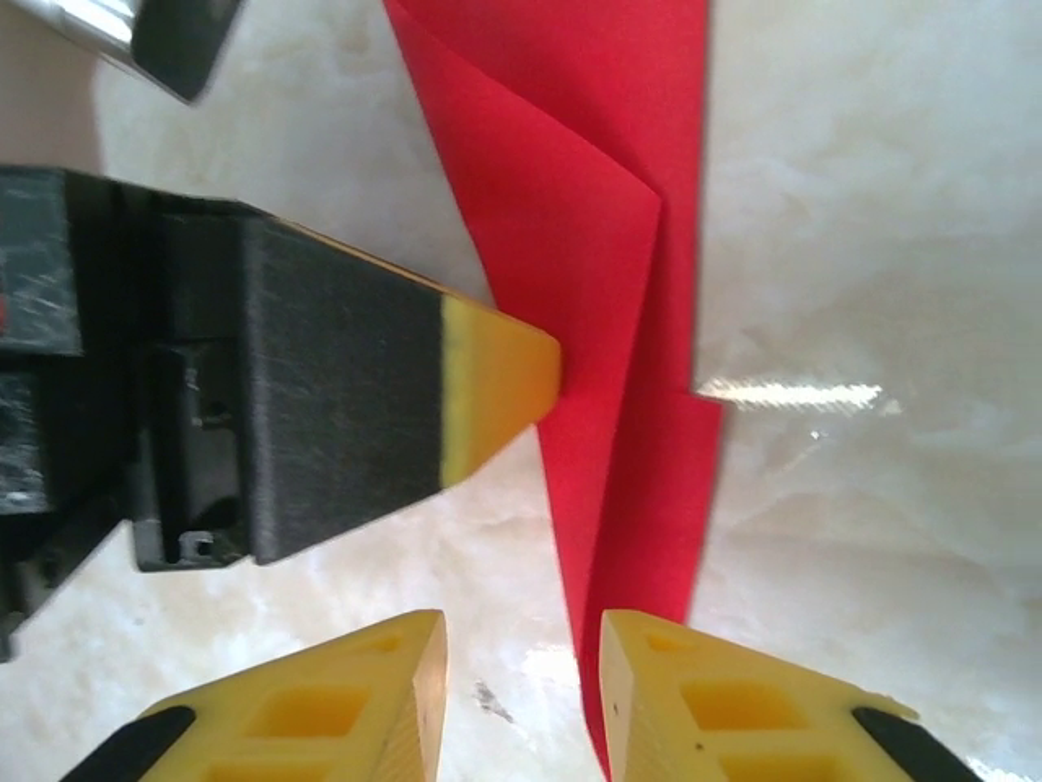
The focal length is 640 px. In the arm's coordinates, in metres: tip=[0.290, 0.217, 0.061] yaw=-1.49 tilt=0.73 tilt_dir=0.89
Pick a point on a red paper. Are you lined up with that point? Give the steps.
Red paper: at (562, 105)
Spot straight below the gripper: (655, 568)
Error right in the picture ≈ -0.019 m
Error up in the picture ≈ 0.104 m
Picture right, in the arm's axes = (cos(yaw), sin(yaw)) = (cos(-1.49), sin(-1.49)) = (0.081, -0.997)
Picture up, in the arm's axes = (-sin(yaw), cos(yaw)) = (0.997, 0.081)
Move = error right · picture right + error up · picture up = -0.019 · (0.081, -0.997) + 0.104 · (0.997, 0.081) = (0.102, 0.027) m
Target = tip + move = (0.290, 0.217) + (0.102, 0.027) = (0.392, 0.244) m
Distance to move = √(0.102² + 0.027²) = 0.106 m
Lined up (within 0.02 m)? 0.106 ≥ 0.02, so no
